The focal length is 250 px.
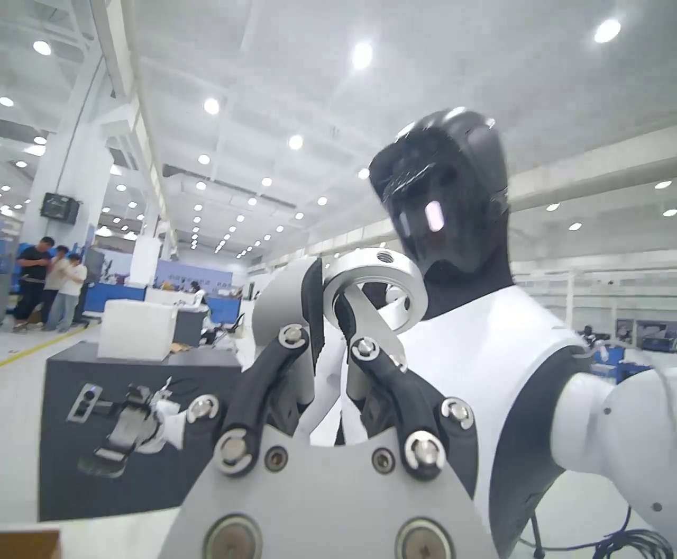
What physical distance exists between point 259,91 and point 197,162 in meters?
2.821

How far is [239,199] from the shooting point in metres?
7.334

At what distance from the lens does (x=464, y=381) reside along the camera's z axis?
0.252 meters

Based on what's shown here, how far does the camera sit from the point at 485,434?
225 mm

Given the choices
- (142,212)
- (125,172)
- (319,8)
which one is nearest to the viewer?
(319,8)

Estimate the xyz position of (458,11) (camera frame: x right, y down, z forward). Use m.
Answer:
(1.612, -3.393, 2.859)

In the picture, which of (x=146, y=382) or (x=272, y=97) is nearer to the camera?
(x=146, y=382)

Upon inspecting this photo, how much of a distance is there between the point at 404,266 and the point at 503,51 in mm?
5043

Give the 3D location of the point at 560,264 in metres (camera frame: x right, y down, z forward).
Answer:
(5.855, -0.476, 6.127)

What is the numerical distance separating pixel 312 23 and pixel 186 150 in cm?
404.1

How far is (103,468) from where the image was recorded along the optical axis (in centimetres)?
33.5

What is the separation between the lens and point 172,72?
3943 millimetres

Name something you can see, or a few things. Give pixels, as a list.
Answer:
- silver ring (369, 267)

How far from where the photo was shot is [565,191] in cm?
461.8

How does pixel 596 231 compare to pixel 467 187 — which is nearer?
pixel 467 187

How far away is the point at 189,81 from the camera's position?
408.4 centimetres

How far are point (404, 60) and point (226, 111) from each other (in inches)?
127.33

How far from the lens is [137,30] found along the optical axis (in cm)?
330.1
